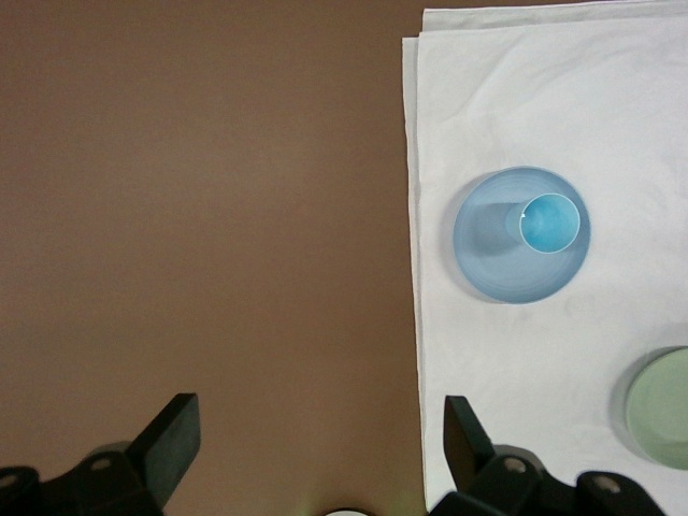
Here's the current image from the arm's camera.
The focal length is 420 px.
[request] If someone subtracted the length of the plate at (502,268) from the length of the cup at (543,223) and got a positive number, did they make an error?
[reply] yes
[request] Suppose the right arm holds the cup at (543,223) and the left arm holds the plate at (502,268), each across its width. Which arm has its fingers closer together, left arm or right arm?
[reply] right arm
